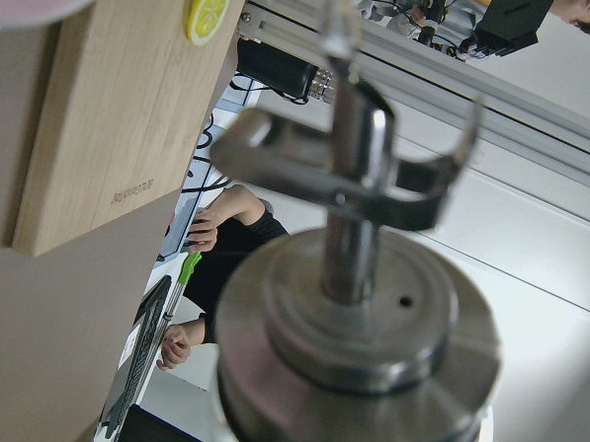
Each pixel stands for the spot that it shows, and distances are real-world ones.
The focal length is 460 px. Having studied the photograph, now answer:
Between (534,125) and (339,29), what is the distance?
1.386 ft

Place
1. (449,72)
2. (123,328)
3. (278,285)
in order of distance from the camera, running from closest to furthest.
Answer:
(278,285) < (449,72) < (123,328)

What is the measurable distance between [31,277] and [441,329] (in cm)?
31.3

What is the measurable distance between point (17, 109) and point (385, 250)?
0.215 m

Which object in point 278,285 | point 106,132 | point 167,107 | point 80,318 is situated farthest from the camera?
point 80,318

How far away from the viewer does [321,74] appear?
2.139 feet

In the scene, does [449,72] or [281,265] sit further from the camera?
[449,72]

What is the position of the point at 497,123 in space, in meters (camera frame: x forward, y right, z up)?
(0.491, 0.216, 0.104)

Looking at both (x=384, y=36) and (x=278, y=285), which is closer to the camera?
(x=278, y=285)

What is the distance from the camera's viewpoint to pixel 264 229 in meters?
1.500

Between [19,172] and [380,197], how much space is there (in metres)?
0.241

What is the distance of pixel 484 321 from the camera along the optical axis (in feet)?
0.471

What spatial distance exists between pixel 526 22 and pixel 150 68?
41.64 inches

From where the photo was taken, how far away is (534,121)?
19.12 inches

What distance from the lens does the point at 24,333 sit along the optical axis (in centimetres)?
36.1

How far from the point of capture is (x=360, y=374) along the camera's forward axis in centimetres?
12.3

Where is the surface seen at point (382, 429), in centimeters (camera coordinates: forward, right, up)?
(12.0, 2.3, -5.5)

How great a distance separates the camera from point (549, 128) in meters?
0.486

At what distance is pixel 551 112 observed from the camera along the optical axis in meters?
0.482

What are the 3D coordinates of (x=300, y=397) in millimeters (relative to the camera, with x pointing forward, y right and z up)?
(128, 2, -49)

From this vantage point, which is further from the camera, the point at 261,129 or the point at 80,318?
the point at 80,318

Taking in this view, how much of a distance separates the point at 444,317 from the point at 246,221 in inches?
52.22

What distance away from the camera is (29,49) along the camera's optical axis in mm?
236
